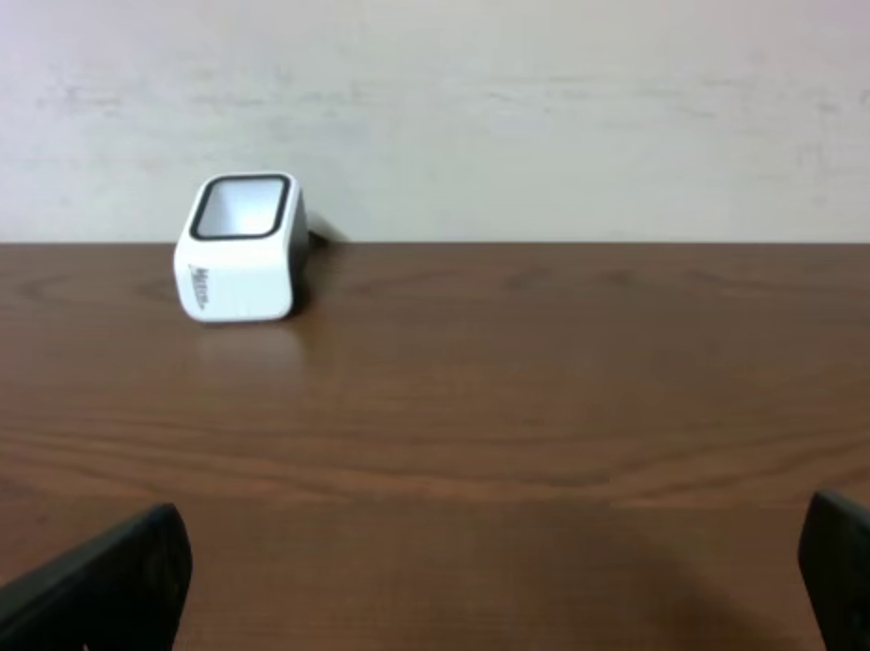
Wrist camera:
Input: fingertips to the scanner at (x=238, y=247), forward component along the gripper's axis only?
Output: 14.5 inches from the fingertips.
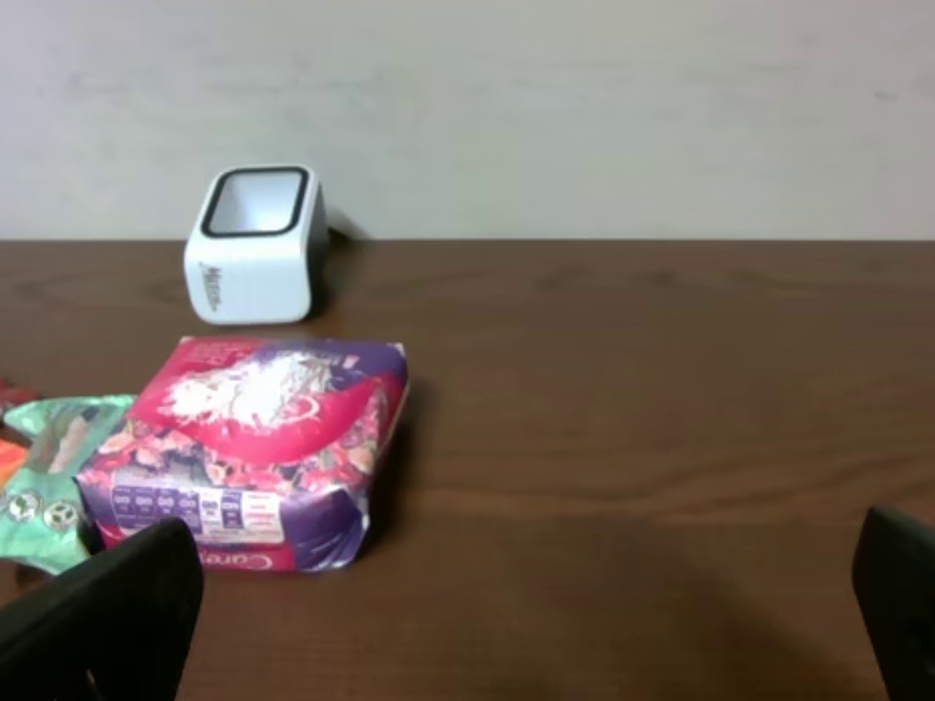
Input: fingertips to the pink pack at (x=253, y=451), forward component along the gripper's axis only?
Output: 6.3 inches from the fingertips.
